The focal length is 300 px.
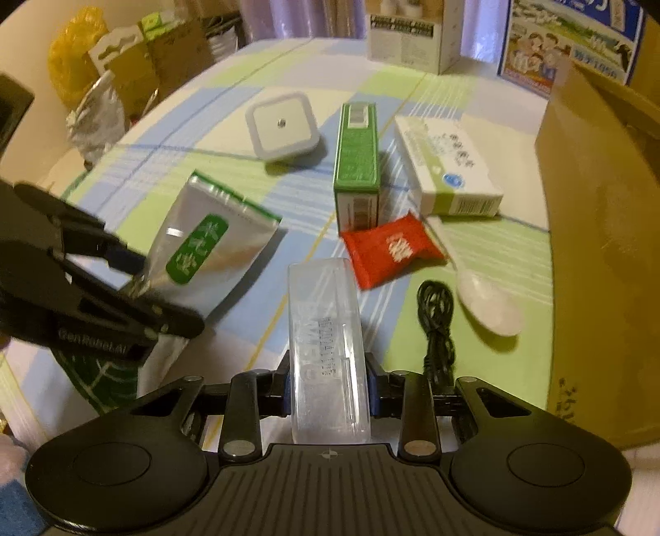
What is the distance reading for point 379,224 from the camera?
242mm

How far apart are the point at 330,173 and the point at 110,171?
331mm

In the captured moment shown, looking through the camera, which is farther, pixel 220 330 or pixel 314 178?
pixel 314 178

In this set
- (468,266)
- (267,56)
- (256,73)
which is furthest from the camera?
(267,56)

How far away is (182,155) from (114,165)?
0.14 m

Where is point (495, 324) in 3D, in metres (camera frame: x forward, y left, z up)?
(0.174, -0.105, -0.024)

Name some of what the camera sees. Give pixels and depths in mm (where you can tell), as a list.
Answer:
- white plastic spoon (486, 297): 189 mm
- cardboard box (598, 231)
- clear plastic case (326, 350)
- coiled black cable (437, 325)
- flatter white carton (447, 169): 229 mm
- red sachet (392, 251): 206 mm

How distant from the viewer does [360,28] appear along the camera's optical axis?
3.361ft

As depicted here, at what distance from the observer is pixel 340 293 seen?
0.12 metres

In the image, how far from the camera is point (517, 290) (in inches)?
7.85

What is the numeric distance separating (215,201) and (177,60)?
1185 millimetres

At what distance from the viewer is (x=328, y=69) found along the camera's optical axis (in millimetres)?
418

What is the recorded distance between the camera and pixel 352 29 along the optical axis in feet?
3.38

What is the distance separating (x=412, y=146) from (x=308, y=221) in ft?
0.37

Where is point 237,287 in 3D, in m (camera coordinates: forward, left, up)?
(0.222, 0.067, -0.001)

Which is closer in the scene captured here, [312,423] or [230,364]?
[312,423]

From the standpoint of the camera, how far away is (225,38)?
1.05 metres

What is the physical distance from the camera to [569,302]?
0.530ft
